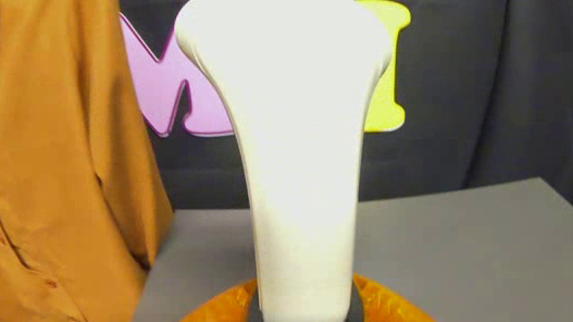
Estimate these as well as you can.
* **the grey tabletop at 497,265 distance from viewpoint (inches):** 12.2
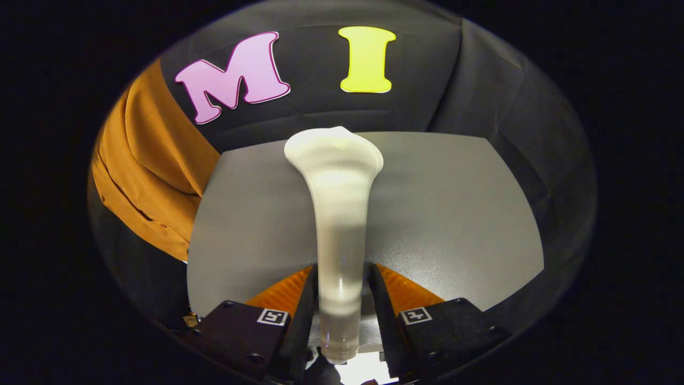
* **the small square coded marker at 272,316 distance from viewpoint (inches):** 2.4
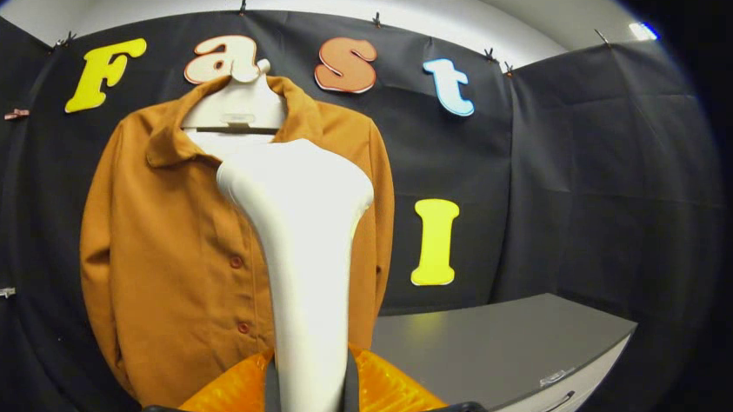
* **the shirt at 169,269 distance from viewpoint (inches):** 10.7
